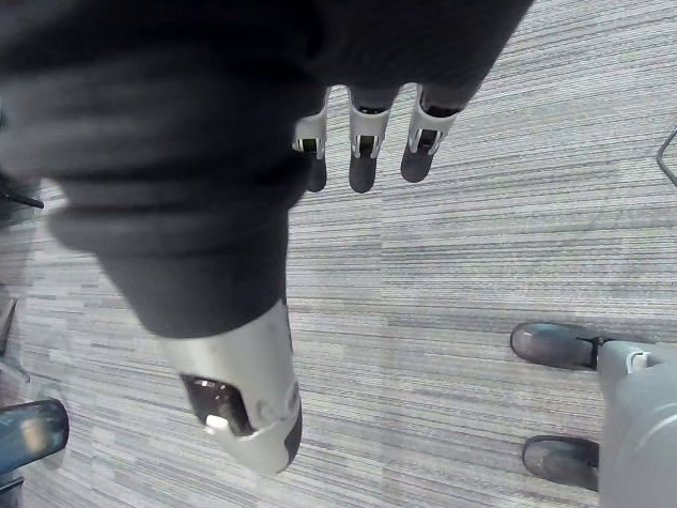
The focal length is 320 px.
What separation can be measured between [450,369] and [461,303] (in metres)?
0.114

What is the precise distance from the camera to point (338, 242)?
669mm

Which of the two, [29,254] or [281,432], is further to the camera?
[29,254]

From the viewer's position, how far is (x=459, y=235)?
1.879 ft

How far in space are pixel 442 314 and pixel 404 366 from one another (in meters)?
0.114

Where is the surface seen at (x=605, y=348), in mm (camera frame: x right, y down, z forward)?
(365, 129, 449)

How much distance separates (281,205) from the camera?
6.2 cm

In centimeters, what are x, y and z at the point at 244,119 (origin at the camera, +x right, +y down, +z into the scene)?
(-1.4, -2.0, 4.8)

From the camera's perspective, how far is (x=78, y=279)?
116.9 centimetres

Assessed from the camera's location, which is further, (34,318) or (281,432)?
(34,318)

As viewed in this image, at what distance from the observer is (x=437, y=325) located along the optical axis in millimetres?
566

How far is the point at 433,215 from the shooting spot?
0.595m

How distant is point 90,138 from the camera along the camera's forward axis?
0.044 metres

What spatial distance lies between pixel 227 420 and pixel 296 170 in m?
0.053

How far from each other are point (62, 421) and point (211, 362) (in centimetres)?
147.8

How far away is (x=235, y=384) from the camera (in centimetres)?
6.5

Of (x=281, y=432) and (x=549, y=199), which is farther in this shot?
(x=549, y=199)
